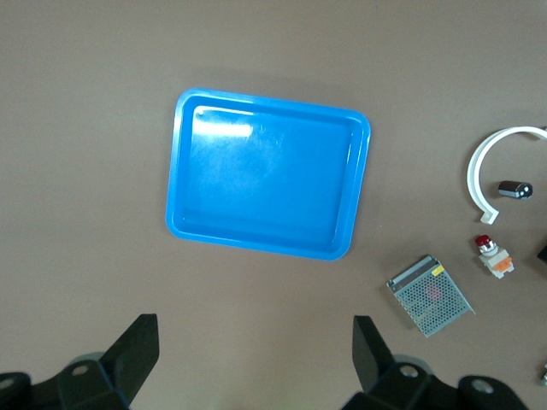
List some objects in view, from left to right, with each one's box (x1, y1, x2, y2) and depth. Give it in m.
blue plastic tray: [166, 89, 370, 261], 0.604 m
metal power supply: [386, 255, 473, 337], 0.598 m
white curved plastic part: [467, 126, 547, 225], 0.591 m

